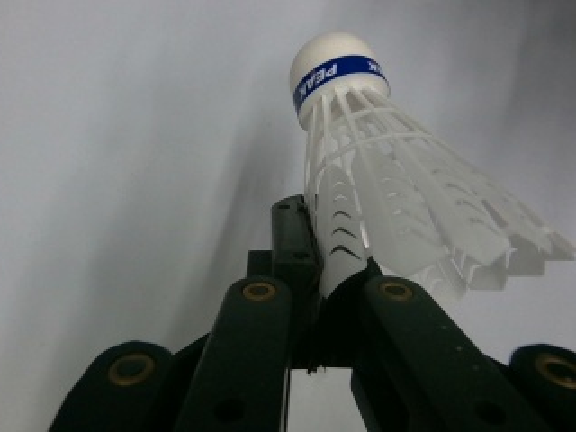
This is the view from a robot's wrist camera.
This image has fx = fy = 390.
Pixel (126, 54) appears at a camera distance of 0.177 m.
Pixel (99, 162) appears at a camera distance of 0.167 m.
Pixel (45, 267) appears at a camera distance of 0.157 m.
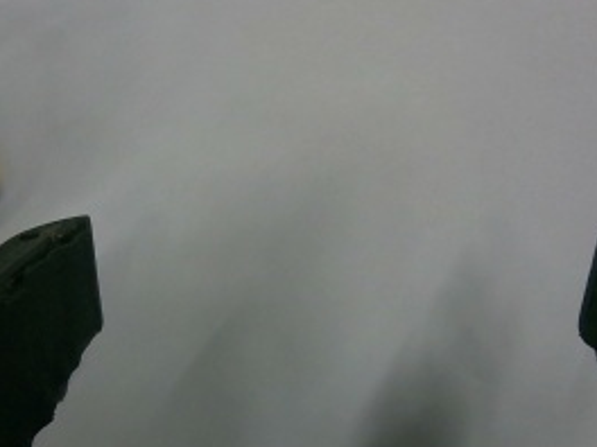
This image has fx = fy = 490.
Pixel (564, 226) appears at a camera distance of 0.153 m.
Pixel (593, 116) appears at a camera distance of 0.179 m.
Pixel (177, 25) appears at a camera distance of 0.185 m.
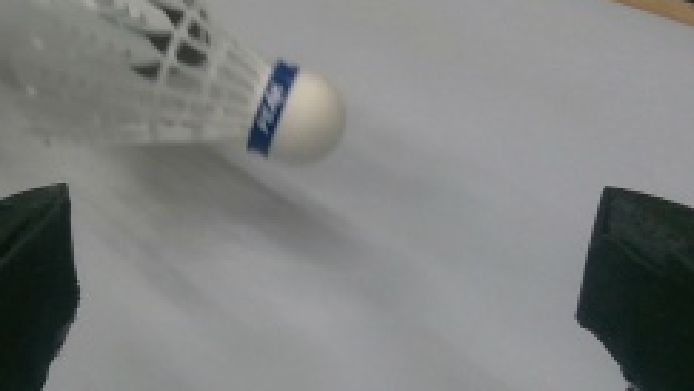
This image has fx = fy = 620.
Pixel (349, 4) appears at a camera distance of 0.374 m.
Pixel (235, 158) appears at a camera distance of 0.248 m.
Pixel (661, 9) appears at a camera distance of 0.410 m.
